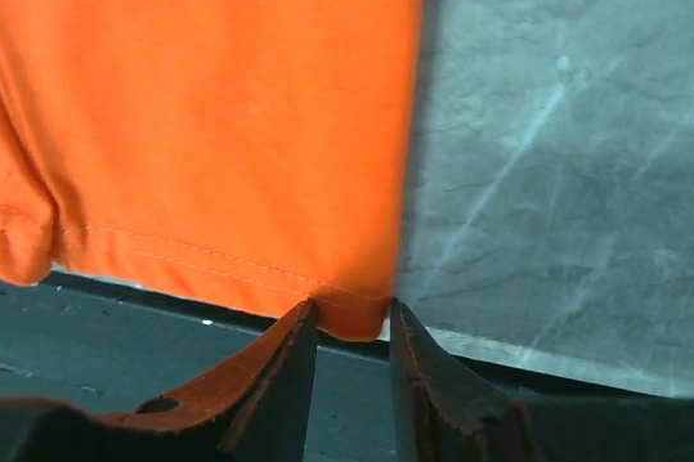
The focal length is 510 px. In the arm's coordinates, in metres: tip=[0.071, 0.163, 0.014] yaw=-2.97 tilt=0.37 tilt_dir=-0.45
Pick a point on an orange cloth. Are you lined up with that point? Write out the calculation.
Orange cloth: at (177, 120)
Spot straight below the gripper: (352, 311)
Gap right in the image ~ -0.046 m
Gap up in the image ~ 0.054 m
Image right, in the arm's axes = (cos(yaw), sin(yaw)) = (cos(-2.97), sin(-2.97)) = (-0.985, -0.171)
Image up, in the arm's axes = (-sin(yaw), cos(yaw)) = (0.171, -0.985)
Move = gap right * image right + gap up * image up = -0.046 * (-0.985, -0.171) + 0.054 * (0.171, -0.985) = (0.055, -0.045) m
Goal = tip + move = (0.071, 0.163) + (0.055, -0.045) = (0.126, 0.118) m
Length of the move = sqrt(0.055**2 + (-0.045)**2) = 0.071 m
Lined up (within 0.02 m)? 0.071 >= 0.02, so no
